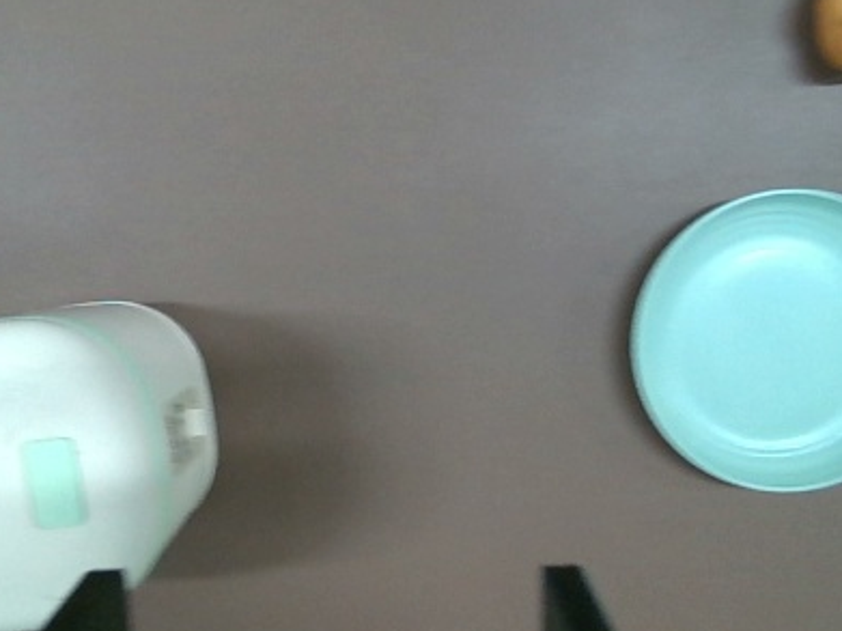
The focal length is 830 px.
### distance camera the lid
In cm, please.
It's roughly 55.4 centimeters from the lens.

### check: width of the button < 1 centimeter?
no

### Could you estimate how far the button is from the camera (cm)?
About 40.3 centimeters from the camera.

